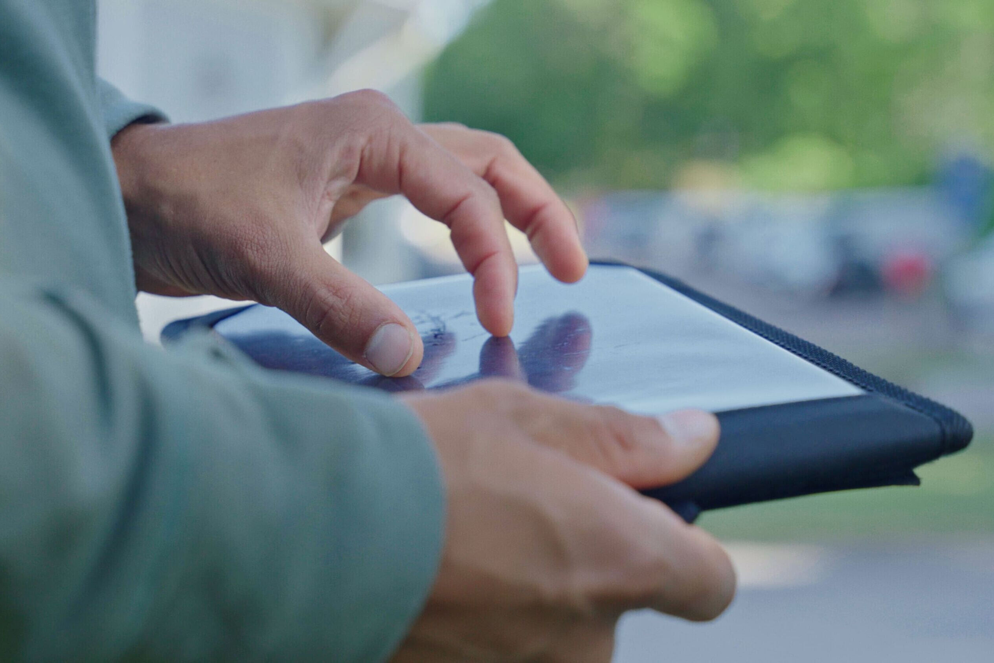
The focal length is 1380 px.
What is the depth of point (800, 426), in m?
0.406
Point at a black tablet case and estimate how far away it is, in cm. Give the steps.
Location: (746, 436)
Endpoints: (174, 322), (961, 447)
Apparent size = sqrt((961 - 174)^2 + (447 - 322)^2) = 797 px
True size: about 23.7 cm
Depth = focal length * true size / apparent size = 1380 * 23.7 / 797 = 41.0 cm
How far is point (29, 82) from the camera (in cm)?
46.4
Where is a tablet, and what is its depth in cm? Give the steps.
Location: (653, 371)
Endpoints: (176, 323), (969, 436)
Apparent size = sqrt((969 - 176)^2 + (436 - 323)^2) = 801 px
True size: about 26.4 cm
Depth = focal length * true size / apparent size = 1380 * 26.4 / 801 = 45.5 cm
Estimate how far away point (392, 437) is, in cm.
36.1
